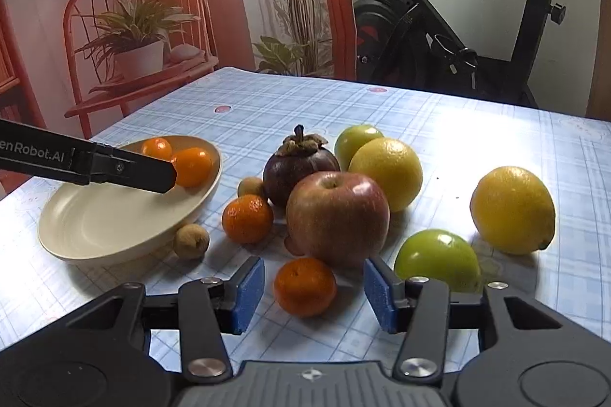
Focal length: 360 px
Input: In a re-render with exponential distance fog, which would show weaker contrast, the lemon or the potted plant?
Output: the potted plant
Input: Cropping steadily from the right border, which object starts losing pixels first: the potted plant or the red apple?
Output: the red apple
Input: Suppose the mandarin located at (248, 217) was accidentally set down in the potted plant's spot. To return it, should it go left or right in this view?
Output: right
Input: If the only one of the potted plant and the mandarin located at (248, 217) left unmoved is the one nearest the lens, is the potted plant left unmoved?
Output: no
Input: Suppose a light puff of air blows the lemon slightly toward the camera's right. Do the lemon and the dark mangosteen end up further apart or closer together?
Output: further apart
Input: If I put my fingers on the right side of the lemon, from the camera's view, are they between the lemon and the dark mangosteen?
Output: no
